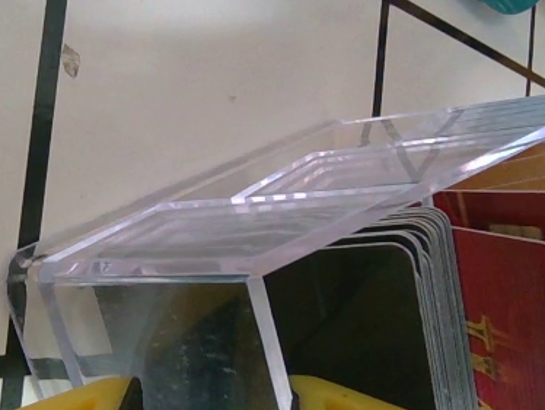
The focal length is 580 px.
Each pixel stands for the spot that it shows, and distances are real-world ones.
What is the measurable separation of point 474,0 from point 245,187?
12.7cm

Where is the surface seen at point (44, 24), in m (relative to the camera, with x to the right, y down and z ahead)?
(-0.041, -0.033, 0.099)

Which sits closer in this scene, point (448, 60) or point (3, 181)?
point (3, 181)

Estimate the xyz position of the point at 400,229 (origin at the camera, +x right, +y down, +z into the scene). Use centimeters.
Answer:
(1.8, 0.3, 8.4)

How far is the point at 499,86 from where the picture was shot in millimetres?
226

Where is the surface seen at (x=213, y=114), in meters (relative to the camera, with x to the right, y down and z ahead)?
(-0.013, -0.020, 0.128)

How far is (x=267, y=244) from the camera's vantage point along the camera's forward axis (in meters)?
0.079

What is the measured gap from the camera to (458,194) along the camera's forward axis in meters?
0.119

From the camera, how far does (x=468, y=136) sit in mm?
116

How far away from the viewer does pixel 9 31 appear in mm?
94

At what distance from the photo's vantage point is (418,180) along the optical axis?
0.094 m

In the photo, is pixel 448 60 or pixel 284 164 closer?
pixel 284 164

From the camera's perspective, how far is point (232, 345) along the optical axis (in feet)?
0.258

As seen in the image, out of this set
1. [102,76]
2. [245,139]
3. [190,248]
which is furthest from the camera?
[245,139]

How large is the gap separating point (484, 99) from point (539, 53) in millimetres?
52

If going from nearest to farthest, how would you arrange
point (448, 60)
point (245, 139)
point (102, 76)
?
point (102, 76) → point (245, 139) → point (448, 60)

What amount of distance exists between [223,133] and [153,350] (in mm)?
58

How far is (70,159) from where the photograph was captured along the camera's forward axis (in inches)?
4.09

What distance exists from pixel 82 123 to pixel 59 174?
1.1 centimetres

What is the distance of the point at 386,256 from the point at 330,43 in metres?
0.089

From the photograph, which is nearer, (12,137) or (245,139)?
(12,137)

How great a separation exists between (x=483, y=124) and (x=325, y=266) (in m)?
0.054

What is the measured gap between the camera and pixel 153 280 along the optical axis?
0.082m
